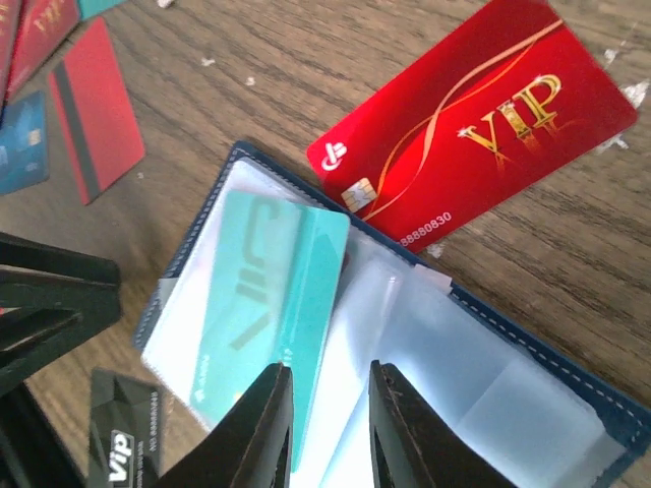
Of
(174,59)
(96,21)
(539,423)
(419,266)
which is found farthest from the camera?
(96,21)

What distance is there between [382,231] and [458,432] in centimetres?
6.3

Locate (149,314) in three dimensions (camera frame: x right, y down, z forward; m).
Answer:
(-0.078, 0.032, 0.178)

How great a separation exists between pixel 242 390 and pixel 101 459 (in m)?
0.121

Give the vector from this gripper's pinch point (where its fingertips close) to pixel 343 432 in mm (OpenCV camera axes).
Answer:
(5, 25, 29)

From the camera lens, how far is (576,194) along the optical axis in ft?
0.354

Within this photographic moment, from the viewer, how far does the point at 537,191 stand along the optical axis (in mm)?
112

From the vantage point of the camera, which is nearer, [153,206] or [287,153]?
[287,153]

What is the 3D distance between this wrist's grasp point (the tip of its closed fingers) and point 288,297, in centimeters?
3.9

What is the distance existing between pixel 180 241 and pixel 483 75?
0.444 ft

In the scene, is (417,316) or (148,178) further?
(148,178)

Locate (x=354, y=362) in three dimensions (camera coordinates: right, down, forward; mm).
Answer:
(10, 37, 123)

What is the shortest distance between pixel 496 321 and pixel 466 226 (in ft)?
0.097

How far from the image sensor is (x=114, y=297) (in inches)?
6.36

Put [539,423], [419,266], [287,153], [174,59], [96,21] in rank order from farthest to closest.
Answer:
1. [96,21]
2. [174,59]
3. [287,153]
4. [419,266]
5. [539,423]

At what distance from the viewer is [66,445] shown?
8.46 inches

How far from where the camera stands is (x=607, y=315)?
104 millimetres

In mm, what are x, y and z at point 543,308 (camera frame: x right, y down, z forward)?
(62, 18, 111)

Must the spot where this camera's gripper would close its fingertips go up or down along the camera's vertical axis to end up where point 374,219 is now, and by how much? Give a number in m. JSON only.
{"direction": "up", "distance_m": 0.043}

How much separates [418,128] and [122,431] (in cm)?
19.4

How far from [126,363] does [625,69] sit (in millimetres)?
223

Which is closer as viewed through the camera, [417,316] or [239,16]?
[417,316]

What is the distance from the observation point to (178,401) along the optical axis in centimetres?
17.6

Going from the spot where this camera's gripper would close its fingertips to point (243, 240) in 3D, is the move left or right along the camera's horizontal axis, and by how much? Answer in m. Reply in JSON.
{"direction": "left", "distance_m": 0.030}

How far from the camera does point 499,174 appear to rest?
0.382ft

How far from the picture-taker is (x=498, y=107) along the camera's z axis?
0.384 feet

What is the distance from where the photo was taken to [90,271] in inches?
7.10
